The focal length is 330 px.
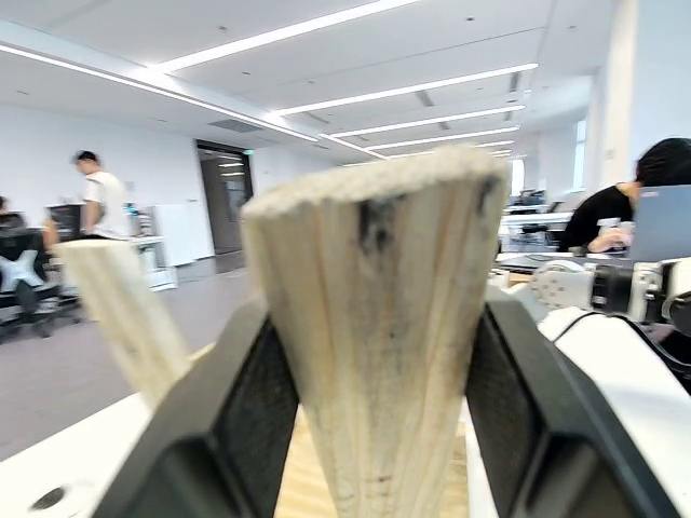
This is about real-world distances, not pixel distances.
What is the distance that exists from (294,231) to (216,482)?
1.94 inches

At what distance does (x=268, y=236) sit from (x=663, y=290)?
1.441 ft

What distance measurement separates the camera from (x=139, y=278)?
0.781 ft

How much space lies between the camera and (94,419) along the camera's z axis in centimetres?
45.6

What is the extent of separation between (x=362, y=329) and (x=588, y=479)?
47mm

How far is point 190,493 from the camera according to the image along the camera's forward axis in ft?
0.195

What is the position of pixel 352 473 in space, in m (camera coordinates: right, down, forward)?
(-0.004, 0.056, 0.092)

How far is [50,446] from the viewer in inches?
15.88

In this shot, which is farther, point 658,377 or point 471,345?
point 658,377

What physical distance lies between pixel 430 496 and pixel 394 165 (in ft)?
0.324

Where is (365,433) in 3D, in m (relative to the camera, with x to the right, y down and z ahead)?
(0.000, 0.040, 0.082)

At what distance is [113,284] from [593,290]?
48.2cm

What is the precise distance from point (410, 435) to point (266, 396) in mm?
39

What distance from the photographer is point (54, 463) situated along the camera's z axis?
1.226 feet

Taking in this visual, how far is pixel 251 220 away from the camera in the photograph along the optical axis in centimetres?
6.0

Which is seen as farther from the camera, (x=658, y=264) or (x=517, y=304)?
(x=658, y=264)

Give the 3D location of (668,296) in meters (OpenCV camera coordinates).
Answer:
(0.314, 0.021, 0.337)

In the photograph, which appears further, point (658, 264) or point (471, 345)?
point (658, 264)

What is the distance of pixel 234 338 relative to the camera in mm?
68

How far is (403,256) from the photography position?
2.38 inches

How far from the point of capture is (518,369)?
2.44 inches
